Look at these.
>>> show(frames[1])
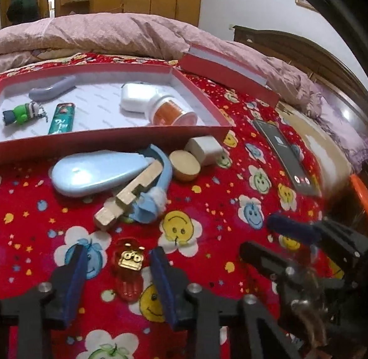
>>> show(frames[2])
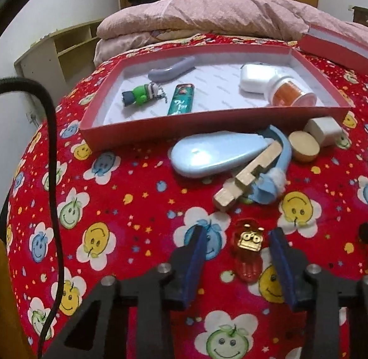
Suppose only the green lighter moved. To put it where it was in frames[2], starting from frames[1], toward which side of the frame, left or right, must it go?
right
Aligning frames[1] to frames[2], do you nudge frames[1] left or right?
right
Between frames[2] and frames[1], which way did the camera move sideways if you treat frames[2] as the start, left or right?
right
